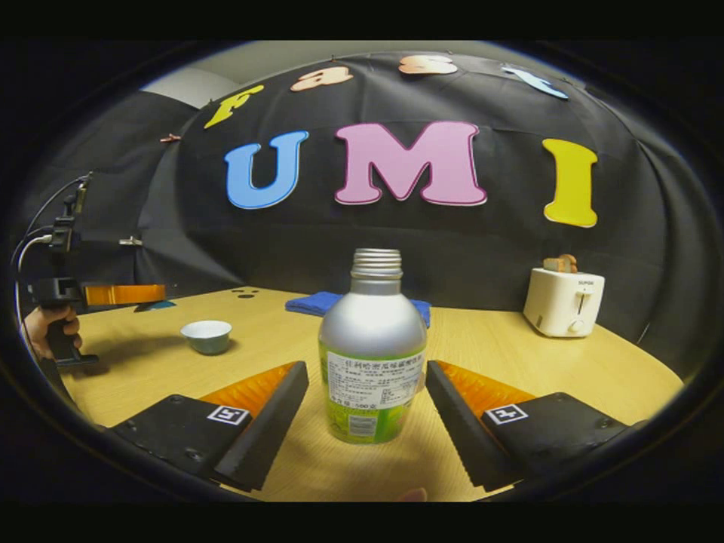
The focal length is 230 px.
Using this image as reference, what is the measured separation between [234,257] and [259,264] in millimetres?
117

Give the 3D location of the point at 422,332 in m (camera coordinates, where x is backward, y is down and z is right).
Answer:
(-0.121, 0.038, 0.034)

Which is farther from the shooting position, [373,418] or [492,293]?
[492,293]

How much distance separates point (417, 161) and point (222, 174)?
636mm

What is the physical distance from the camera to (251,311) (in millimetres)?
513

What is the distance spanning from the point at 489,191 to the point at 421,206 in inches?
7.32

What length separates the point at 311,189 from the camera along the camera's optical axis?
1.965 feet

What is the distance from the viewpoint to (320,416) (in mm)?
171

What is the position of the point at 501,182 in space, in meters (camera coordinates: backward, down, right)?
(-0.447, -0.266, 0.349)

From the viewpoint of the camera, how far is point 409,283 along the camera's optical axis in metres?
0.606

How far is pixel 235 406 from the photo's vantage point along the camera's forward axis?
74mm

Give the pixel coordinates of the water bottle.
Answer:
(373,348)

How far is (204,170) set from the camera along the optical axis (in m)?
0.581

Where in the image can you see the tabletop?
[502,354]

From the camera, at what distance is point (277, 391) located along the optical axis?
0.095m

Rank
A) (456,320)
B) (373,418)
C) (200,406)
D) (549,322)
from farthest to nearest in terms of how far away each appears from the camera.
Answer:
1. (456,320)
2. (549,322)
3. (373,418)
4. (200,406)

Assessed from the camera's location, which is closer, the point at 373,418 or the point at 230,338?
the point at 373,418

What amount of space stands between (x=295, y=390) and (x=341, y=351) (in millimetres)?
41

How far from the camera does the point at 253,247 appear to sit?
2.339 feet

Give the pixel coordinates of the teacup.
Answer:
[207,335]
